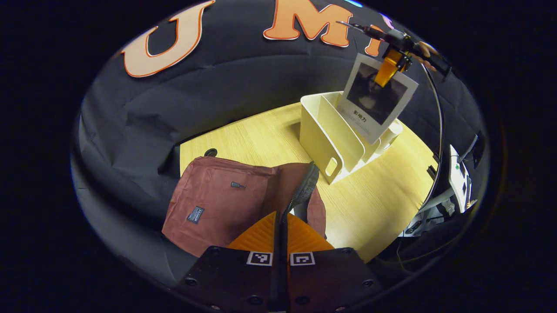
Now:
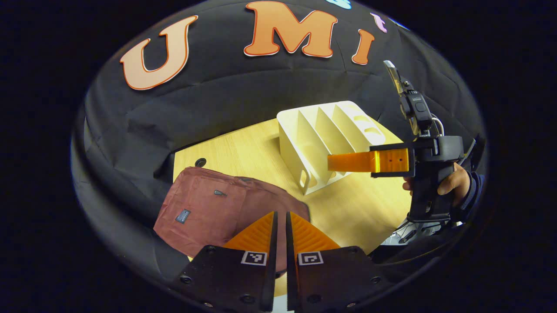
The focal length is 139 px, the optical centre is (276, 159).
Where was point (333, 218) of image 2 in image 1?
[360, 208]
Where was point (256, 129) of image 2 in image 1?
[270, 116]
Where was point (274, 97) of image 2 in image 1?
[290, 82]
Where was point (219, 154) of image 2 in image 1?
[231, 144]
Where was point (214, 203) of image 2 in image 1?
[233, 197]
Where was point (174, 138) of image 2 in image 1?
[179, 128]
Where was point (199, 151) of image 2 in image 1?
[208, 141]
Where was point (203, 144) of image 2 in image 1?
[212, 133]
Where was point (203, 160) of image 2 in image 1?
[214, 150]
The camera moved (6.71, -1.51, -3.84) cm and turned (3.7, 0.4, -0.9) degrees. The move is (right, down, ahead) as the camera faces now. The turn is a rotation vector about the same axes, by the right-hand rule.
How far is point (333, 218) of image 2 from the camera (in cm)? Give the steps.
In image 1: (360, 208)
Lens distortion: too large to triangulate
Depth ≈ 37.0 cm
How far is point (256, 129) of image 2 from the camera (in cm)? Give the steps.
In image 1: (270, 116)
Lens distortion: too large to triangulate
Depth ≈ 66.4 cm
